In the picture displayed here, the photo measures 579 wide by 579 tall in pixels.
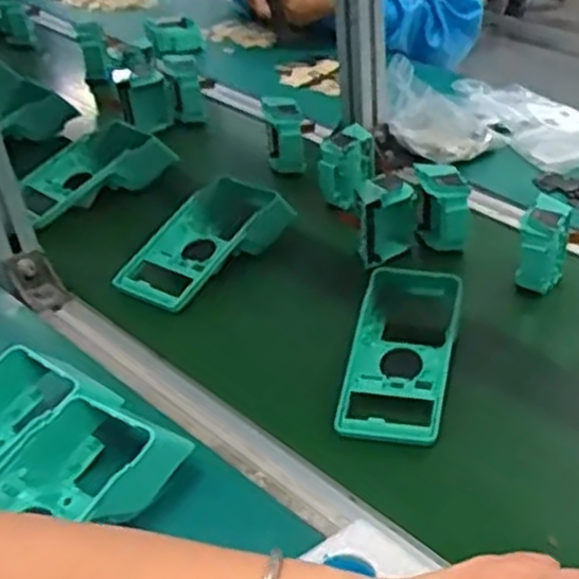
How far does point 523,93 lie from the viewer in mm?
1138

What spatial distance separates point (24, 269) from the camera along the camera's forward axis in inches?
32.98

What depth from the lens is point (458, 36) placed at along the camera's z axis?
5.097ft

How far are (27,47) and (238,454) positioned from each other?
4.429 feet

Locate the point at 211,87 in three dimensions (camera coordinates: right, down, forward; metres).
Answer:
(-0.099, -0.285, 1.267)

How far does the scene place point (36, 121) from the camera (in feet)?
4.01

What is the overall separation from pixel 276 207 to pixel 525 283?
0.893ft

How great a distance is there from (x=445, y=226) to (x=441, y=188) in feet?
0.14

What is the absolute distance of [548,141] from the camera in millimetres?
1058

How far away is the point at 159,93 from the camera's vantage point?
4.134 feet

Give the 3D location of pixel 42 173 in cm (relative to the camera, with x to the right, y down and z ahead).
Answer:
(-28.1, -12.9, 106.2)

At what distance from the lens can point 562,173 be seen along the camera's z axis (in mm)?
1013

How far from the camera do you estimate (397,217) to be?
2.958 ft

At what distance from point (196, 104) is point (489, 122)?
0.43m

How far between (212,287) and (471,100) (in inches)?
18.51

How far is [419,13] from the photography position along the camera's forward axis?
1518 millimetres

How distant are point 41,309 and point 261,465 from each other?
1.048 ft

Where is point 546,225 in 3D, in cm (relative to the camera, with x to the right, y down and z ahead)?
(25.0, -6.3, 75.2)
